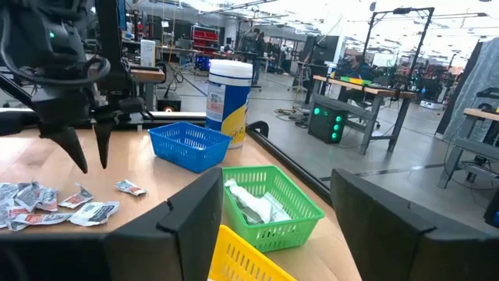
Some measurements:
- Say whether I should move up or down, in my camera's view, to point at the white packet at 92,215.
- down
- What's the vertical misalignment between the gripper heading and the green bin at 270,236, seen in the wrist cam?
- down: 18.1cm
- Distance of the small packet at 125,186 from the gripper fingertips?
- 40.9cm
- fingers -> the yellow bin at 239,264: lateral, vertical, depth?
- left: 2.2cm, down: 15.8cm and forward: 10.7cm
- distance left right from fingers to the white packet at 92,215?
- left: 23.7cm
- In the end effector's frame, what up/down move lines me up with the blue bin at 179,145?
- down: 13.5cm
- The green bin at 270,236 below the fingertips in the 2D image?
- yes
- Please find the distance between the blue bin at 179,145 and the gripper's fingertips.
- 43.8cm
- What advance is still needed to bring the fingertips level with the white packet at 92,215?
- 20.2cm
